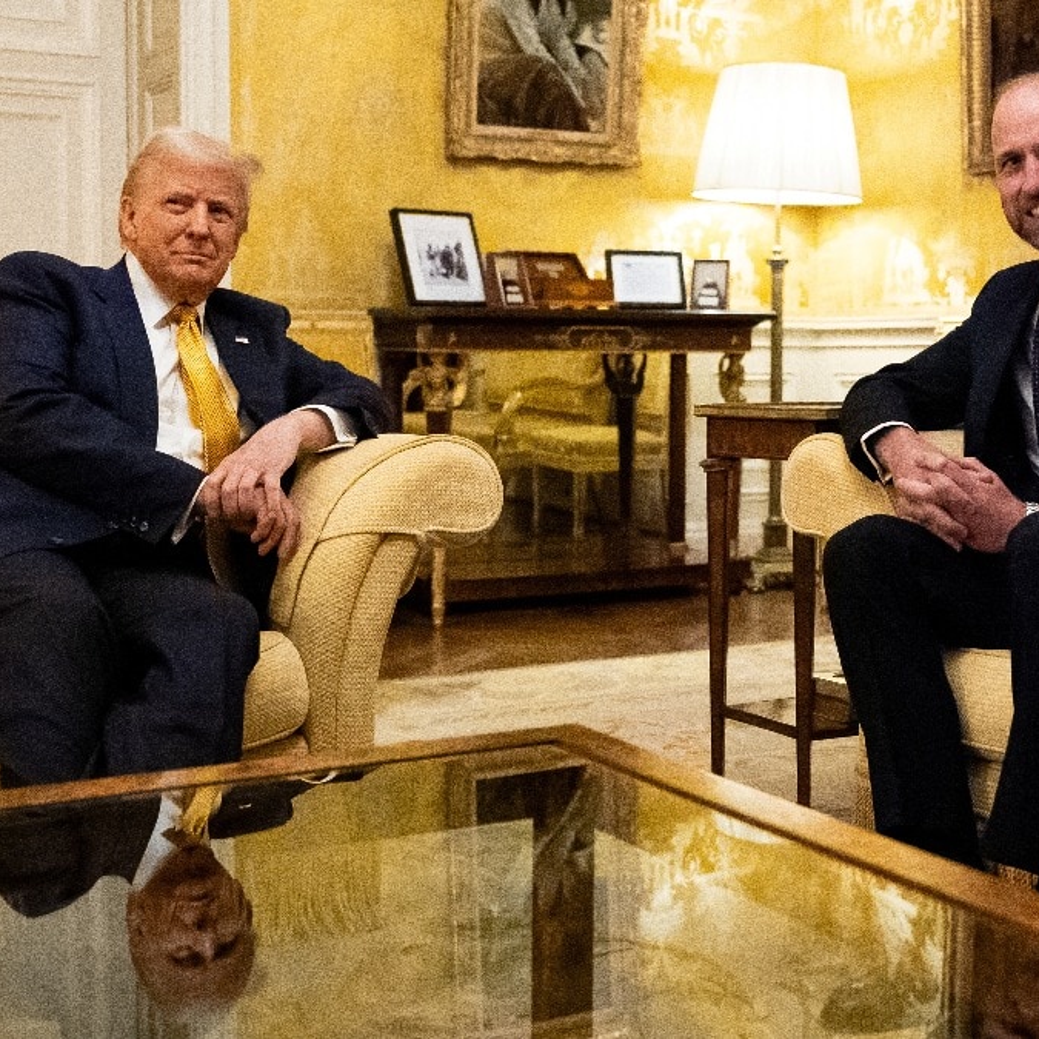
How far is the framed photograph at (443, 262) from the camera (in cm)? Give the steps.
Opposite edges: (437, 211), (437, 305)
True span ≈ 29.8 cm
Span in pixels = 305 - 211 = 94 px
Focal length ≈ 1760 px
Depth = focal length · true span / span in pixels = 1760 · 29.8 / 94 = 558.0 cm
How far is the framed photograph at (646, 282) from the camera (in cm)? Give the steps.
Opposite edges: (608, 275), (684, 276)
True span ≈ 25.5 cm
Span in pixels = √((684 - 608)² + (276 - 275)²) = 76 px
Depth = focal length · true span / span in pixels = 1760 · 25.5 / 76 = 590.5 cm
